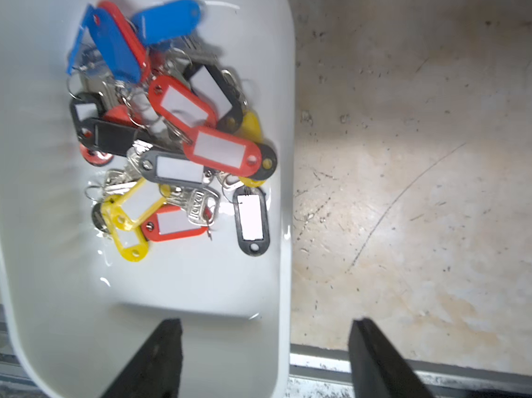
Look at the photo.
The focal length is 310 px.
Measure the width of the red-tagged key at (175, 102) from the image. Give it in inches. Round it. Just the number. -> 1
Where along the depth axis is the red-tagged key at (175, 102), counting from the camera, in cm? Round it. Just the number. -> 20
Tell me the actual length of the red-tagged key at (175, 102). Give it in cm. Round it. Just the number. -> 4
